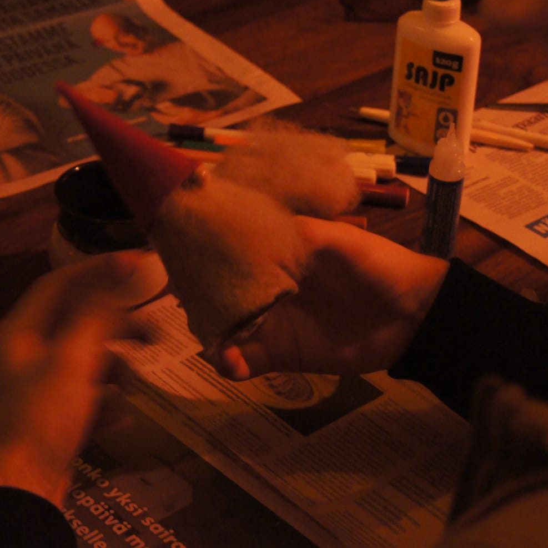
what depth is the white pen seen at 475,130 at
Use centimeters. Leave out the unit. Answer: 110.7
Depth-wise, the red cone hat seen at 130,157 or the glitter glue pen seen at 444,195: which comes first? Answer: red cone hat
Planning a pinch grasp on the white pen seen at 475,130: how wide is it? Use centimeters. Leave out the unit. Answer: 1.0
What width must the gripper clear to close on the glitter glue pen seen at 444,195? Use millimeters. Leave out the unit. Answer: 24
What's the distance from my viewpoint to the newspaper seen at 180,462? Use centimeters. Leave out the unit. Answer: 84.9
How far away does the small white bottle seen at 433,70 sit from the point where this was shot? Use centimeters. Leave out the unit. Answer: 106.1
